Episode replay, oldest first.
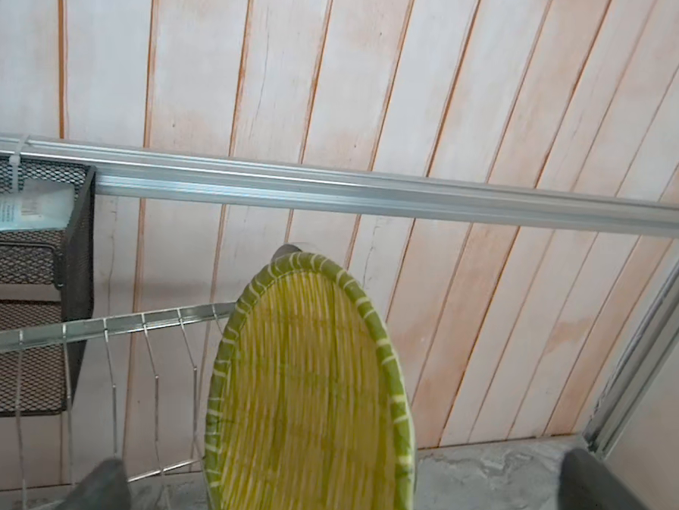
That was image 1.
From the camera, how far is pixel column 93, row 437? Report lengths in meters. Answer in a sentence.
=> The z-distance from the camera to pixel column 93, row 437 is 0.592 m.
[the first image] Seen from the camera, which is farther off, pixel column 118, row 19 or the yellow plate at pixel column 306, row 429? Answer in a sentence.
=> Of pixel column 118, row 19 and the yellow plate at pixel column 306, row 429, the one farther from the camera is pixel column 118, row 19.
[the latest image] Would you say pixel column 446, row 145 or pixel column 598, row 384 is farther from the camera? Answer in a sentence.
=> As for pixel column 446, row 145 and pixel column 598, row 384, the farther away is pixel column 598, row 384.
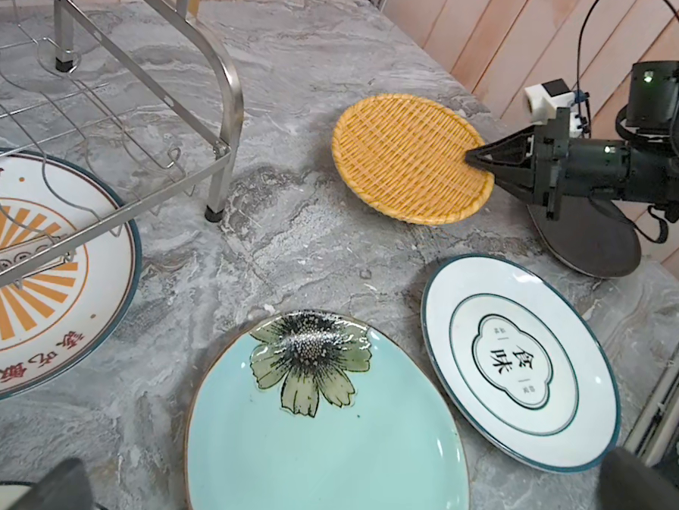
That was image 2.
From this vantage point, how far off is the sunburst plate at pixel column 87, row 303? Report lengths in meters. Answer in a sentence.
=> Relative to the camera, the sunburst plate at pixel column 87, row 303 sits at a depth of 0.375 m.
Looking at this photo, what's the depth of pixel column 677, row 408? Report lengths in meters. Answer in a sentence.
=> In this image, the depth of pixel column 677, row 408 is roughly 0.529 m.
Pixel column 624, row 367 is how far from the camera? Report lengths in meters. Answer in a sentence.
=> Pixel column 624, row 367 appears at a camera distance of 0.538 m.
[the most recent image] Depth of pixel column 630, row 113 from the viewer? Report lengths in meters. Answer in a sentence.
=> From where the picture was taken, pixel column 630, row 113 is about 0.475 m away.
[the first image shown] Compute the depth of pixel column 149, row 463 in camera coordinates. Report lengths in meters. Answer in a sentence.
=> The distance between the lens and pixel column 149, row 463 is 0.632 m.
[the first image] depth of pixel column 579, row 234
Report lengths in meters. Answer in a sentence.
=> Measured from the camera, pixel column 579, row 234 is 0.636 m away.
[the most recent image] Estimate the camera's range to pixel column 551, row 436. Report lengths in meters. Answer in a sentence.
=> Looking through the camera, pixel column 551, row 436 is about 0.448 m away.
